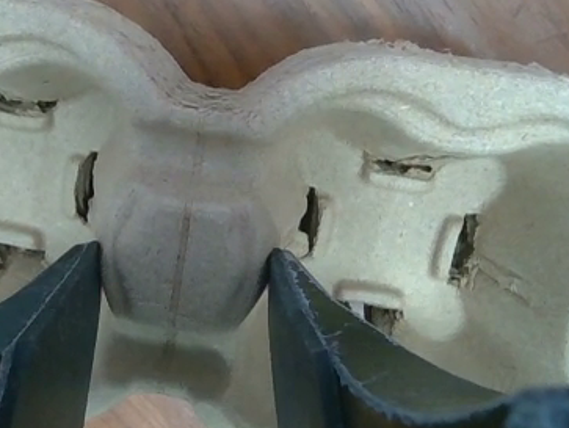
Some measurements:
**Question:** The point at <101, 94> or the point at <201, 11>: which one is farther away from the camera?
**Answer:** The point at <201, 11>

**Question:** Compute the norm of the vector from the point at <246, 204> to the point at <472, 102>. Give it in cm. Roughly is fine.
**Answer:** Around 5cm

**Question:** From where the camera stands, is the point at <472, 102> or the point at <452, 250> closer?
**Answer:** The point at <472, 102>

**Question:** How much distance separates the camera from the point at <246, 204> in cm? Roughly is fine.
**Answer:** Around 13cm

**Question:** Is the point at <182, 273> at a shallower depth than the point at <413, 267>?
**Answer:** Yes

